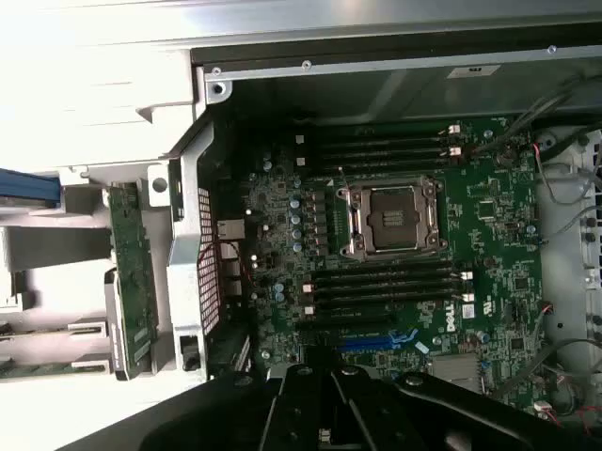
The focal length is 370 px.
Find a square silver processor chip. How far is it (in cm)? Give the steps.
Location: (391, 218)
Edge pixels: (348, 222), (436, 214)
Apparent size = √((436 − 348)² + (222 − 214)²) = 88 px
Physical size ≈ 8.4 cm
Depth = focal length × physical size ÷ apparent size = 370 × 8.4 ÷ 88 = 35.3 cm
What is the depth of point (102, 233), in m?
0.358
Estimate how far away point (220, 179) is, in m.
0.331
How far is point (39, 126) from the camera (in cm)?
23.7
